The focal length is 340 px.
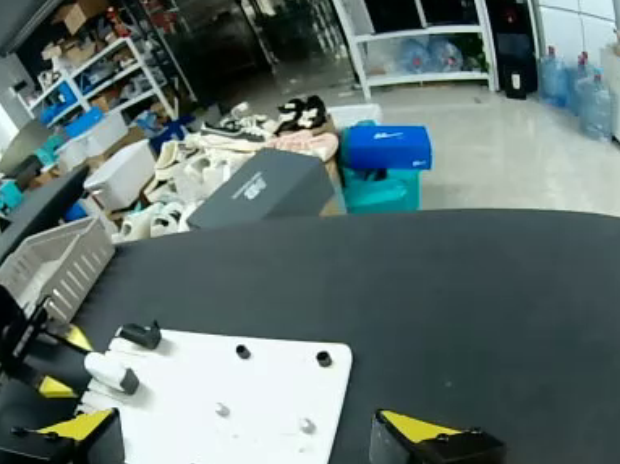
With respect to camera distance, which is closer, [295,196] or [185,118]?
[295,196]

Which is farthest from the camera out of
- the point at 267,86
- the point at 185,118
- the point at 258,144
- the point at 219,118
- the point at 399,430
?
the point at 267,86

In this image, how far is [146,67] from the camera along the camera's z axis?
2.933 m

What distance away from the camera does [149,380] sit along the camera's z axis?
303 mm

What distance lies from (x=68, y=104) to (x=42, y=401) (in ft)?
14.393

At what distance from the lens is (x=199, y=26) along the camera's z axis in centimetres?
385.8

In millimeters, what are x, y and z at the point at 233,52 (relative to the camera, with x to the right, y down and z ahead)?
(-940, -2587, 4287)

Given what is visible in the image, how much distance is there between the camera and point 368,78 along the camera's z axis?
2.881m

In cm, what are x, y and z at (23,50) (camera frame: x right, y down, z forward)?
(-391.5, -299.4, 318.8)

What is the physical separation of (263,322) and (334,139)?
0.863 m

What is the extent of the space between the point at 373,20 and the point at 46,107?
4238mm

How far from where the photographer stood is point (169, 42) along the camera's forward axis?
10.150ft

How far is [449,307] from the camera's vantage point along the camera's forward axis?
29.4 centimetres

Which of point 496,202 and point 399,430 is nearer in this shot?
point 399,430

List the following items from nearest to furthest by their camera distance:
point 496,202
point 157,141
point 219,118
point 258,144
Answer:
point 258,144 < point 496,202 < point 157,141 < point 219,118

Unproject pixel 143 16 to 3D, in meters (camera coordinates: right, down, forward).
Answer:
(-1.523, -2.302, 2.689)

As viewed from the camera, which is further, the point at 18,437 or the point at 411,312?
the point at 411,312

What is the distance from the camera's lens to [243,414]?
254 mm

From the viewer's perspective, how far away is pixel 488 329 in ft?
0.871

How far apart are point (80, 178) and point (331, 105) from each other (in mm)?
2214

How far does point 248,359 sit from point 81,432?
24.0 centimetres

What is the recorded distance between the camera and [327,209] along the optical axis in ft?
3.179

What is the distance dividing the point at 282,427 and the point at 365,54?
3185 mm
